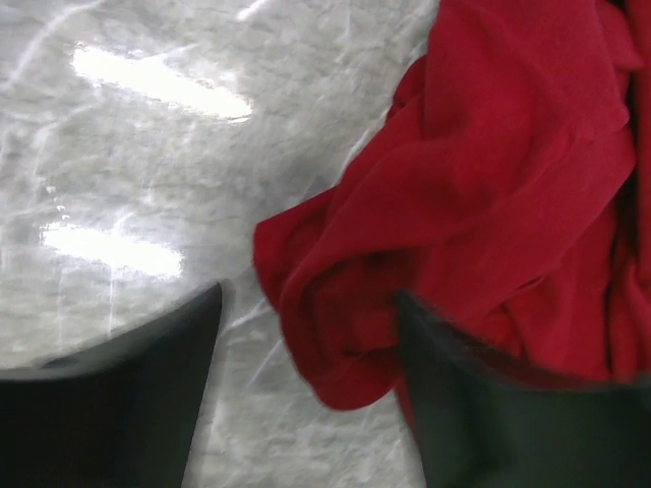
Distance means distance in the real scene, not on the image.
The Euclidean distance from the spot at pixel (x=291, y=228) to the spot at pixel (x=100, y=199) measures 0.090 meters.
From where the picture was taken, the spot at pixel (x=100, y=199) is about 0.184 meters away.
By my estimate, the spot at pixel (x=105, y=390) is 0.067 meters from the camera.
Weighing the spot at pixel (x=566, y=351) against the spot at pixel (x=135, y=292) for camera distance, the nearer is the spot at pixel (x=135, y=292).
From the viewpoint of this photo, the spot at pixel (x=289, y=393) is 0.227 meters away.
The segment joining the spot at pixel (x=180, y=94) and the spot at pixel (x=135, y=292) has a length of 0.098 meters.
